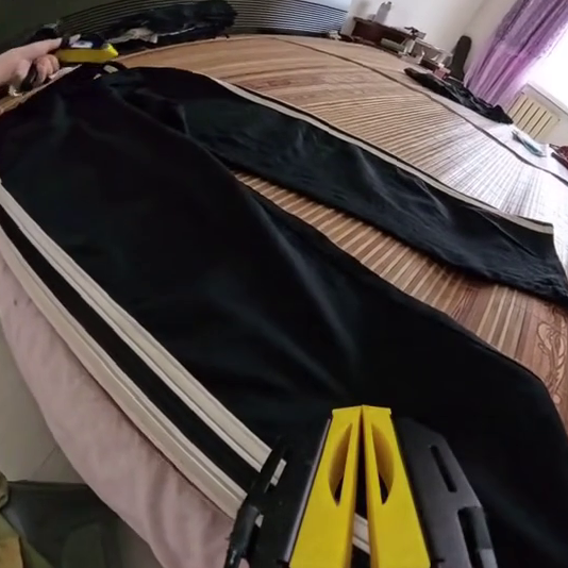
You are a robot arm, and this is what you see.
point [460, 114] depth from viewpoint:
87.2 cm
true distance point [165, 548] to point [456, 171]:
66.0 cm
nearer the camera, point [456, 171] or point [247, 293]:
Point [247, 293]
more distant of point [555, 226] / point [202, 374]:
Point [555, 226]
